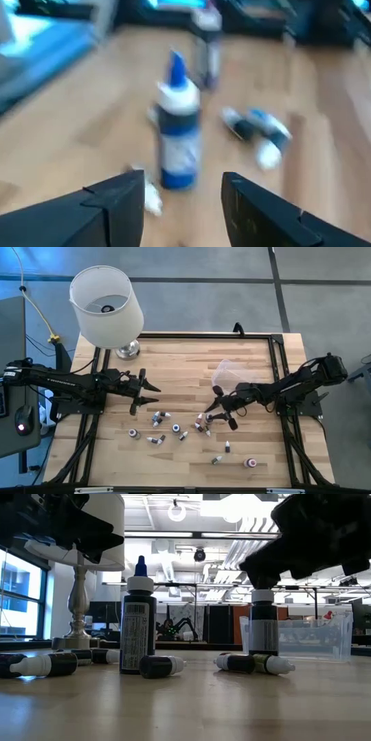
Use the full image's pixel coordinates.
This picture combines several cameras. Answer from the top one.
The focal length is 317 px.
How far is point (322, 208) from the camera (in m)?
0.252
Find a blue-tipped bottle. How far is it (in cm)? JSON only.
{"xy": [179, 134], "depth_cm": 23.6}
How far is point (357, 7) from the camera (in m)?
0.487
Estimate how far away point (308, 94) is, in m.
0.393
